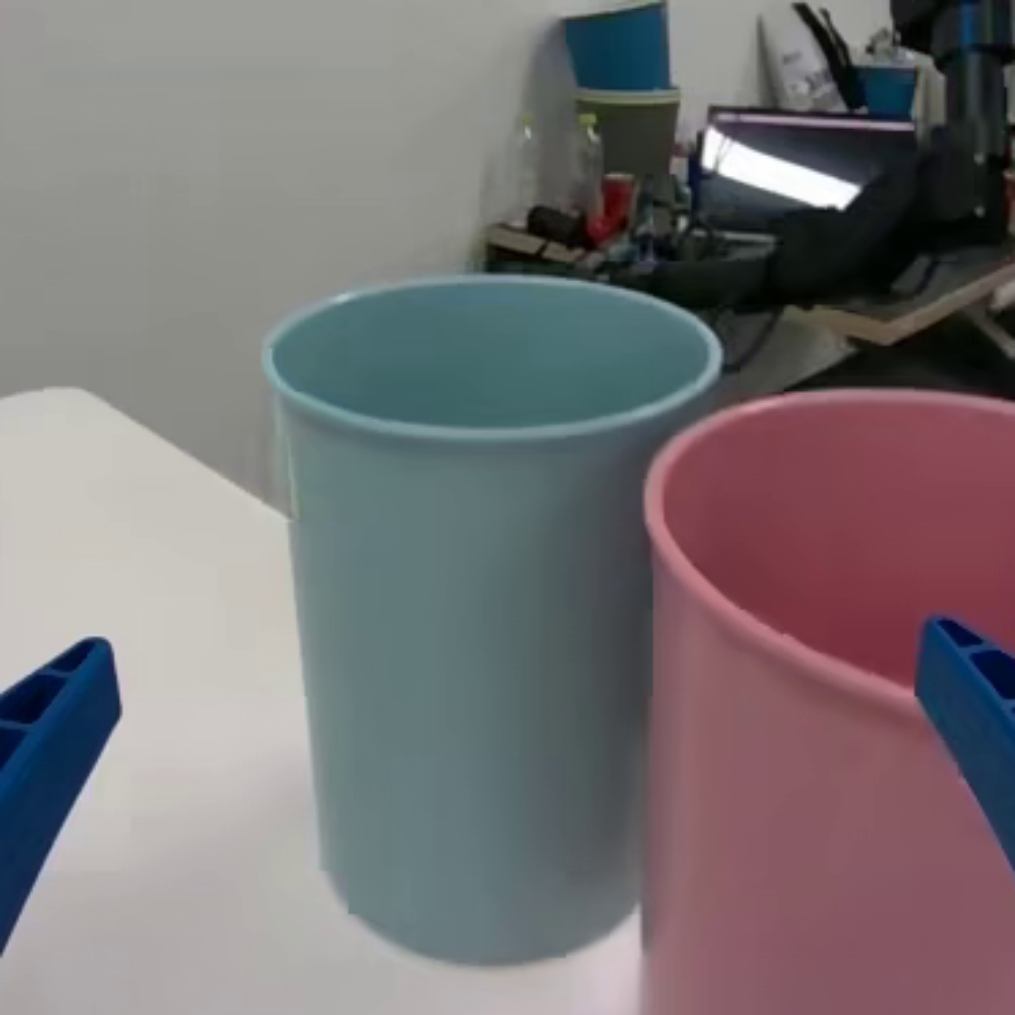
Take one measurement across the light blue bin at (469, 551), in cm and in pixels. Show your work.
Actual size ≈ 26.5 cm
Opposite edges: (482, 277), (562, 950)
Apparent size = √((562 − 482)² + (950 − 277)²) = 678 px
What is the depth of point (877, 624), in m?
0.347
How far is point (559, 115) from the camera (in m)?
2.035
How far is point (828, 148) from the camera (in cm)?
182.4
